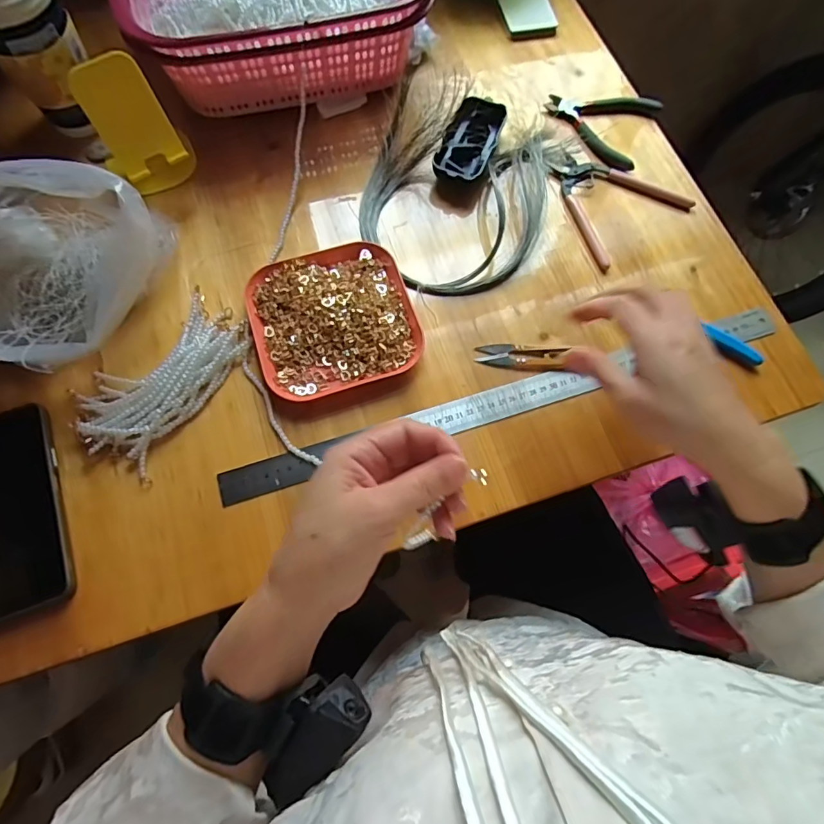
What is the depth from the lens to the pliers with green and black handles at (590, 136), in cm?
55.4
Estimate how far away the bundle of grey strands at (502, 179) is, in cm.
49.9
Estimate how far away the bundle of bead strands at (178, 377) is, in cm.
42.9
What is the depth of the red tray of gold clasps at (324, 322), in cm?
45.4
